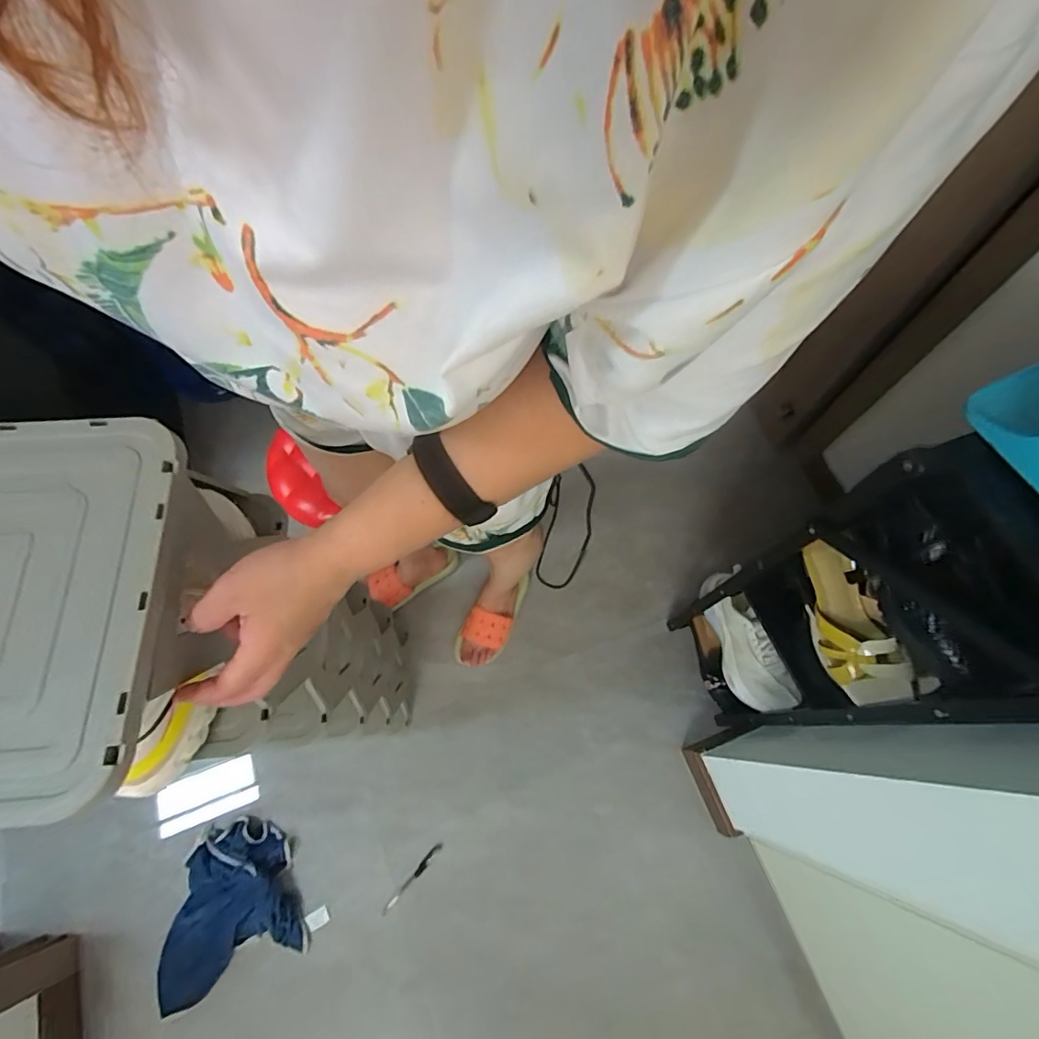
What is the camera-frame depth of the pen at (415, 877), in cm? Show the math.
Edges: (441, 842), (383, 914)
True size across the line of sight ~ 17.8 cm
Size in the image = sqrt((441 - 383)**2 + (914 - 842)**2) = 92 px
Focal length ~ 520 px
Depth = focal length * true size / size in the image = 520 * 17.8 / 92 = 100.6 cm
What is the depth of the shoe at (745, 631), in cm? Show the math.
Edges: (710, 576), (775, 712)
True size across the line of sight ~ 26.7 cm
Size in the image = sqrt((775 - 710)**2 + (712 - 576)**2) = 151 px
Depth = focal length * true size / size in the image = 520 * 26.7 / 151 = 91.9 cm
